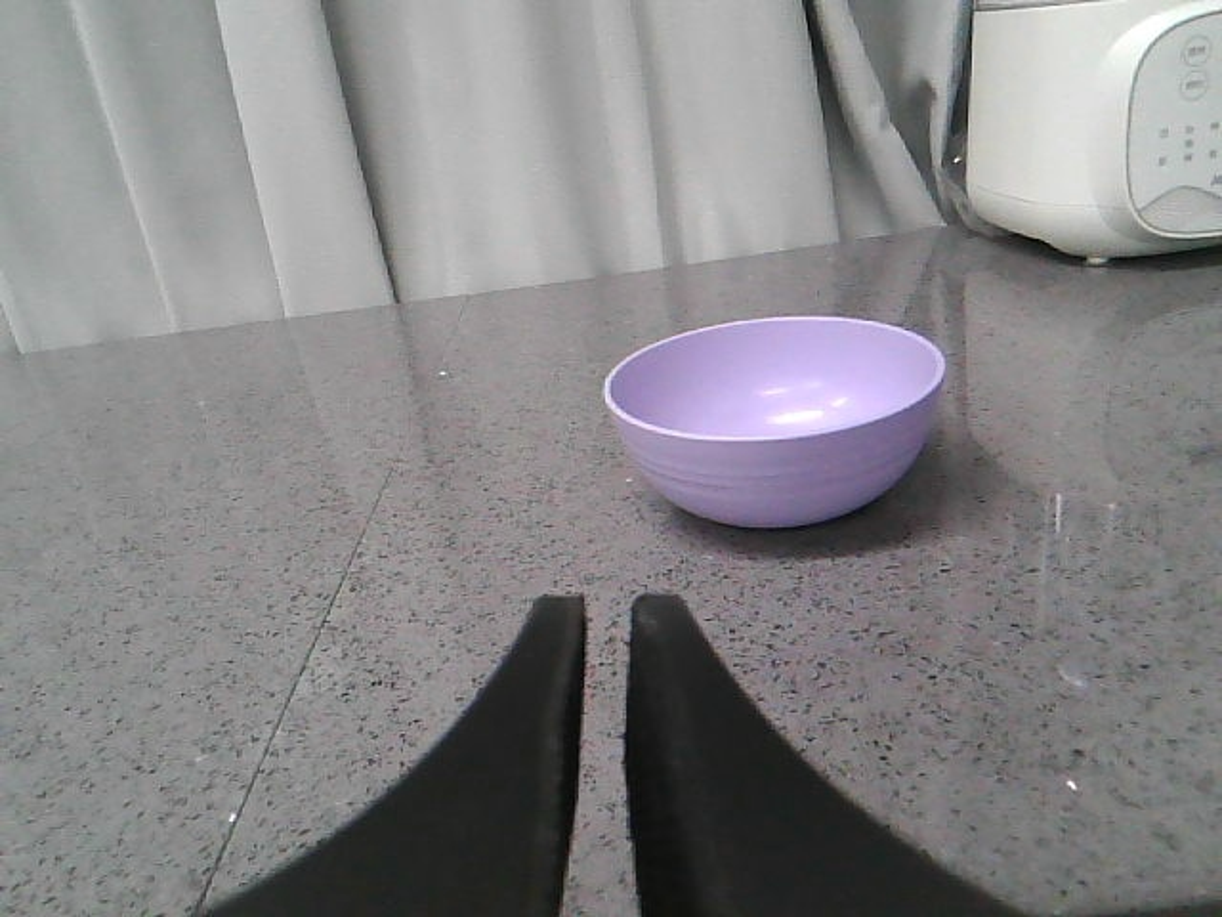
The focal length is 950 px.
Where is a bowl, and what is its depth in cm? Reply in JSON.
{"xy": [760, 421], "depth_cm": 42.9}
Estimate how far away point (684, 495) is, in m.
0.356
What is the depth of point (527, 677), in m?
0.095
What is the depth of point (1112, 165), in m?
0.580
